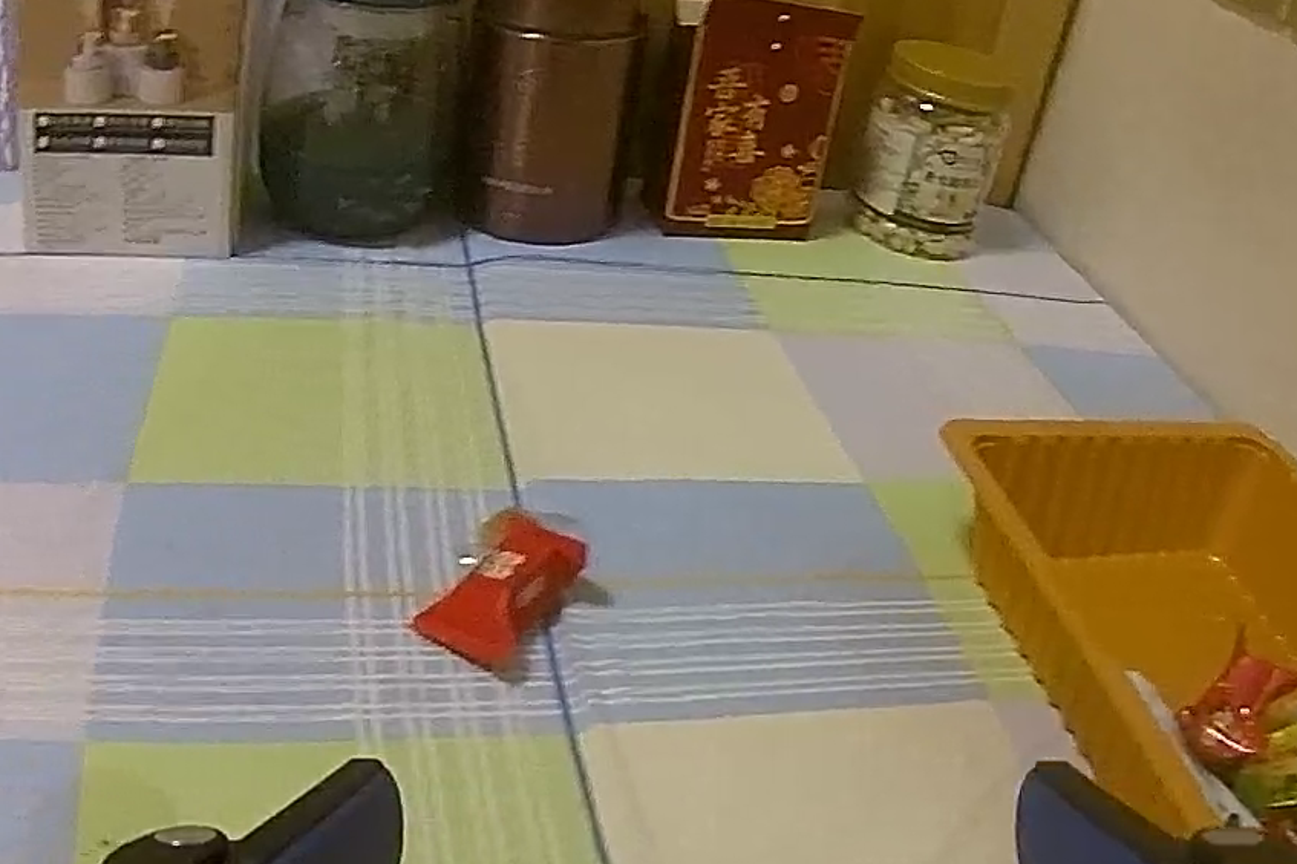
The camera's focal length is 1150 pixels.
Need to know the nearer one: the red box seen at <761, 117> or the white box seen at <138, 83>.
white box
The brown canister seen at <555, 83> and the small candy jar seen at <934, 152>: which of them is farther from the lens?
small candy jar
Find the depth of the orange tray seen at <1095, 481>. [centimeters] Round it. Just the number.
53
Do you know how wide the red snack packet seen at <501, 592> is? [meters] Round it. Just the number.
0.04
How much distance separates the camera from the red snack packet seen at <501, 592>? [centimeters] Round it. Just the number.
43
